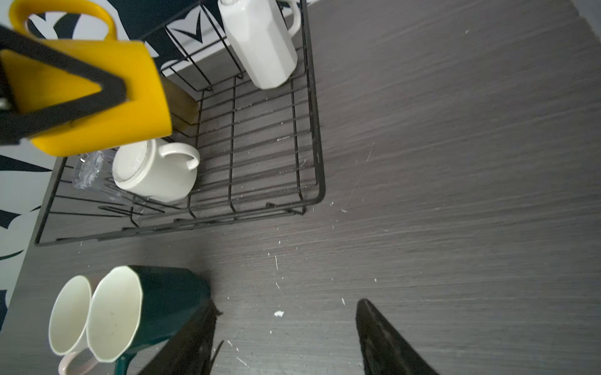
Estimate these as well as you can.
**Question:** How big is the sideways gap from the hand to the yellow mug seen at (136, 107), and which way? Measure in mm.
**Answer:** Left 122 millimetres

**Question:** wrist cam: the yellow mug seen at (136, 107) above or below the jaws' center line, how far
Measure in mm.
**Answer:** Up 66 millimetres

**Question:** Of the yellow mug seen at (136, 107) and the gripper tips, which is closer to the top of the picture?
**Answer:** The yellow mug seen at (136, 107)

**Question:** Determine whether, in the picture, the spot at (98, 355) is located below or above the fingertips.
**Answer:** Below

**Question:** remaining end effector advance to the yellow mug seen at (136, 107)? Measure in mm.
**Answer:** Approximately 125 millimetres

